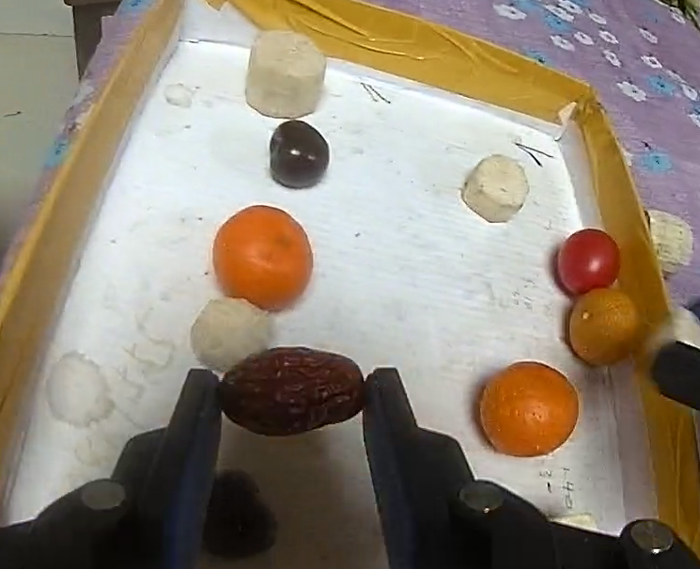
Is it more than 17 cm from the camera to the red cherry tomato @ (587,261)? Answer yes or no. yes
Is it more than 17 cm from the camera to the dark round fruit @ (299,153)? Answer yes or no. yes
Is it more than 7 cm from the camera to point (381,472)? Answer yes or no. yes
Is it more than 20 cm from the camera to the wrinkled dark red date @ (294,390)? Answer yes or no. no
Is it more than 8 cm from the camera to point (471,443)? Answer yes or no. yes
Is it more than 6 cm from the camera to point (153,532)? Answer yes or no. yes
